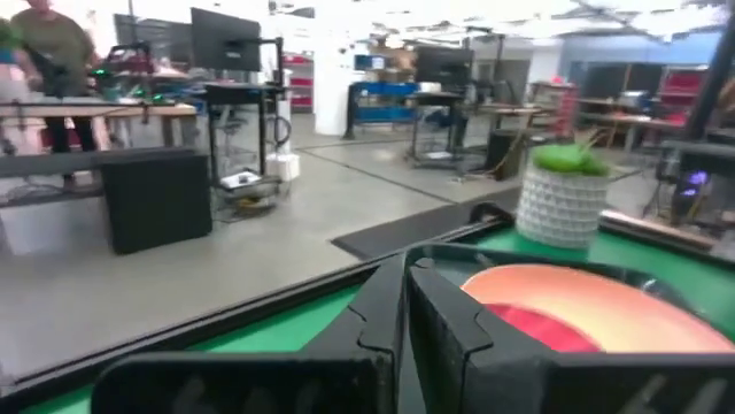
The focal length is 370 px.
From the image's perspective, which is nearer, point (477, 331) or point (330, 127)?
point (477, 331)

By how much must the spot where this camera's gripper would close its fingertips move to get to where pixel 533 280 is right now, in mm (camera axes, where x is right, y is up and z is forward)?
(204, -72, 378)

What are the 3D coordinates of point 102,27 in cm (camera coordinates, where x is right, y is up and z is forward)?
(-237.1, 162.6, 325.3)

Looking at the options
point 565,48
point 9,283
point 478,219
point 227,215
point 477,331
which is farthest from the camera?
point 565,48

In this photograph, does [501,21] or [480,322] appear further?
[501,21]

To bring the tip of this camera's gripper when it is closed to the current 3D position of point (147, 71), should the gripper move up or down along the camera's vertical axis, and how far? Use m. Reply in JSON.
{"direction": "up", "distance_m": 1.086}

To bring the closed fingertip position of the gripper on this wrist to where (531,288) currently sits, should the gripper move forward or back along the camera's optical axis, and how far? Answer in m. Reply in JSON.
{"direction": "forward", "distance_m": 0.370}

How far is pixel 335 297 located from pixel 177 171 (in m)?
2.50

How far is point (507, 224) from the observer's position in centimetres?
73.3

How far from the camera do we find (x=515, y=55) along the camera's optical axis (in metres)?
5.26

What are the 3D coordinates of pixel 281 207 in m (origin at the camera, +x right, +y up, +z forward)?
(-0.829, 0.032, 3.479)

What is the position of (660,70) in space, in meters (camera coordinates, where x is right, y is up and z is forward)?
(3.698, 1.785, 4.685)

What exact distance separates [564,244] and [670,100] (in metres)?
5.50

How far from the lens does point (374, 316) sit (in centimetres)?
7.0

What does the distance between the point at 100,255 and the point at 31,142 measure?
1005 millimetres

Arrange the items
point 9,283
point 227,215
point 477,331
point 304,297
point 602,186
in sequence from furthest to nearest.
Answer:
point 227,215 → point 9,283 → point 602,186 → point 304,297 → point 477,331

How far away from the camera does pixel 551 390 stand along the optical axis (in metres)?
0.04

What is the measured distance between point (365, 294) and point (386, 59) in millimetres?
6173

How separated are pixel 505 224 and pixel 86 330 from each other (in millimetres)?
2067

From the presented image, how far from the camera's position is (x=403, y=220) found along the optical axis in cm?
316.5

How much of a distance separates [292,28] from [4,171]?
4.36 meters

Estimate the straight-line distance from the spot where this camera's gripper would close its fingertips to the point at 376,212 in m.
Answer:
3.27

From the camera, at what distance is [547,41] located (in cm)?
513.3

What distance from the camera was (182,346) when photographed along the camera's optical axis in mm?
367

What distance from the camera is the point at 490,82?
520.6 centimetres

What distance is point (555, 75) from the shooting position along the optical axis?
5204 mm

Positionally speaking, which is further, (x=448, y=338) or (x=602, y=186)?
(x=602, y=186)
